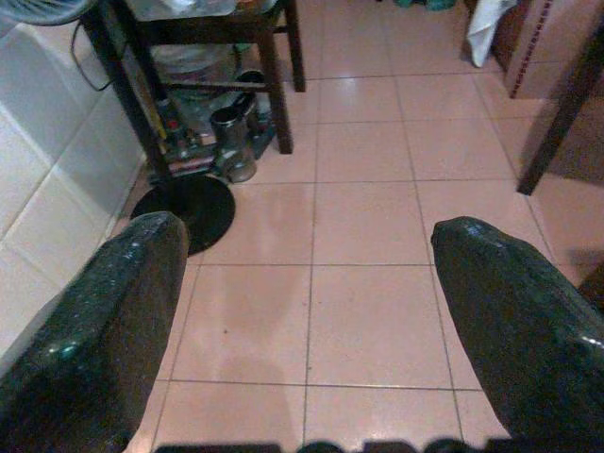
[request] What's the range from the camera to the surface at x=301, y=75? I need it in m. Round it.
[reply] The surface at x=301, y=75 is at a depth of 1.32 meters.
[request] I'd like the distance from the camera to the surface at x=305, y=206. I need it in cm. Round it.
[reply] The distance between the lens and the surface at x=305, y=206 is 103 centimeters.
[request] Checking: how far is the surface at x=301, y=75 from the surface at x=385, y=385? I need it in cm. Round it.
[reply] The distance separating the surface at x=301, y=75 and the surface at x=385, y=385 is roughly 102 centimeters.
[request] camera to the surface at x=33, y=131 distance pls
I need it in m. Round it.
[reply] The range from the camera to the surface at x=33, y=131 is 0.78 meters.
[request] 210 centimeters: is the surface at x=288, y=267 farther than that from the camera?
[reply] no
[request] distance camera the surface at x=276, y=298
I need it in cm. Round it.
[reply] The surface at x=276, y=298 sits 88 centimeters from the camera.
